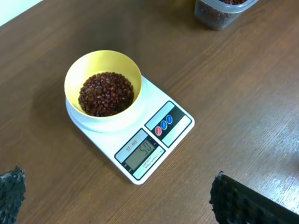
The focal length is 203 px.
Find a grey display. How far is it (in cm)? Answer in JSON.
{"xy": [139, 152], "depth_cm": 33.0}
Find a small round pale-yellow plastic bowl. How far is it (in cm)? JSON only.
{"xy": [72, 81], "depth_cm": 32.7}
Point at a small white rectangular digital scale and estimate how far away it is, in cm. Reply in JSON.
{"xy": [153, 93], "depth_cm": 36.9}
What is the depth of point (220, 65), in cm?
41.8
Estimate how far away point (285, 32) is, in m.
0.450
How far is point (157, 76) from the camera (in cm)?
41.0
